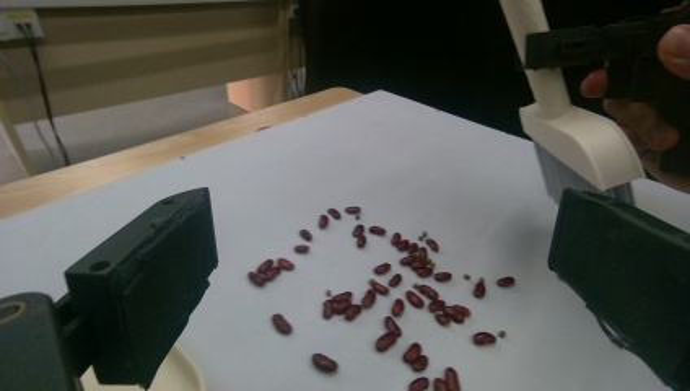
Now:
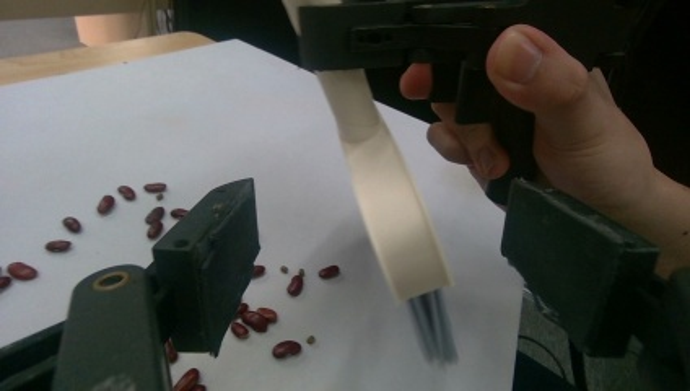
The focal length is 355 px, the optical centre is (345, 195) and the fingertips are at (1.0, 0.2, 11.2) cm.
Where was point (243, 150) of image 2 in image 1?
[411, 178]
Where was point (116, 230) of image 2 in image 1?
[334, 240]
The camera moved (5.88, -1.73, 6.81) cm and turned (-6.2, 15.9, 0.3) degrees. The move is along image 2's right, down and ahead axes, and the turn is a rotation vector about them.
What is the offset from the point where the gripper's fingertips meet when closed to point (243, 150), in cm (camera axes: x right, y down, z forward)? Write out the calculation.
In image 1: (411, 178)
Lens distortion: small
Without the rotation = (411, 178) rotated by (6.2, -15.9, -0.3) degrees = (312, 139)
Disparity in x = 312 - 243 = 69 px
Pixels from centre = 312 - 345 = -33 px
Depth = (focal length · move right - pixels from centre · move ahead) / disparity = (355 · 5.88 - (-33) · 6.81) / 69 = (2087.4 - (-224.73)) / 69 = 2312.13 / 69 = 33.5 cm
Right of the camera = (x - centre x) · depth / focal length = (243 - 345) · 33.5 / 355 = -9.6 cm
Down from the camera = (y - centre y) · depth / focal length = (150 - 195) · 33.5 / 355 = -4.2 cm
Offset = (right, down, depth) - fingertips = (-9.6, -4.2, 33.5) - (1.0, 0.2, 11.2) = (-10.6, -4.4, 22.3) cm
Between the fingers? no
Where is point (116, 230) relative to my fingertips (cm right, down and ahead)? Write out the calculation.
In image 1: (334, 240)
Lens distortion: small
Without the rotation = (334, 240) rotated by (6.2, -15.9, -0.3) degrees = (232, 203)
Disparity in x = 232 - 116 = 116 px
Pixels from centre = 232 - 345 = -113 px
Depth = (focal length · move right - pixels from centre · move ahead) / disparity = (355 · 5.88 - (-113) · 6.81) / 116 = (2087.4 - (-769.53)) / 116 = 2856.93 / 116 = 24.6 cm
Right of the camera ≈ -16.0 cm
Down from the camera ≈ 2.4 cm
Offset = (right, down, depth) - fingertips = (-16.0, 2.4, 24.6) - (1.0, 0.2, 11.2) = (-17.0, 2.2, 13.4) cm
Between the fingers? no
